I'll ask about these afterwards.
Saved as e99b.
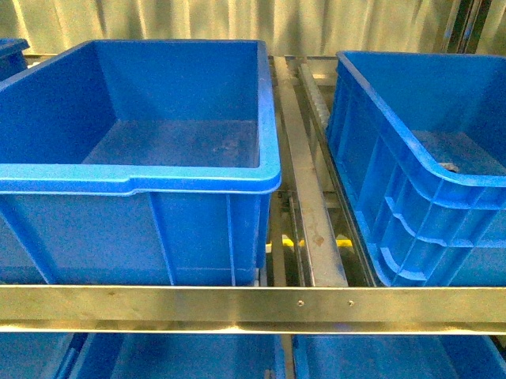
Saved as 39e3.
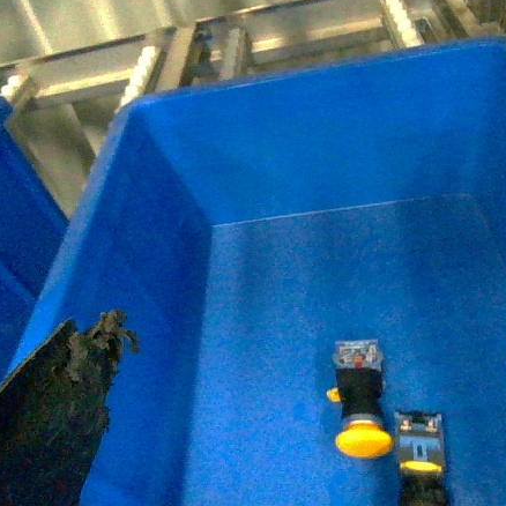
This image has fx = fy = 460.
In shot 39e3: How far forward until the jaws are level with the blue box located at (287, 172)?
37.0 centimetres or so.
